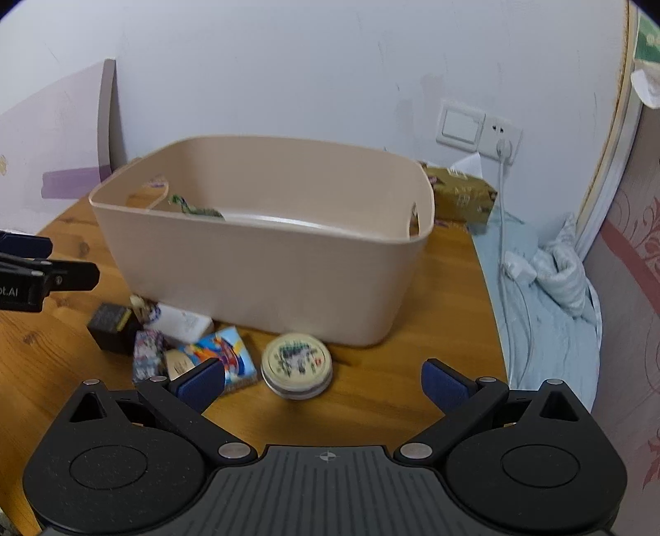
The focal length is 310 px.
Looking at the point at [69, 250] and the point at [283, 402], the one further back is the point at [69, 250].
The depth of the point at [253, 218] is 395 mm.
The distance from the camera to the point at [357, 54] comes out to 452 mm.
The camera is separated from the point at [89, 271] by 172 mm.
In this image, the depth of the point at [497, 373] is roughly 251 mm.
From the lens, the point at [340, 337] is about 246 mm away.
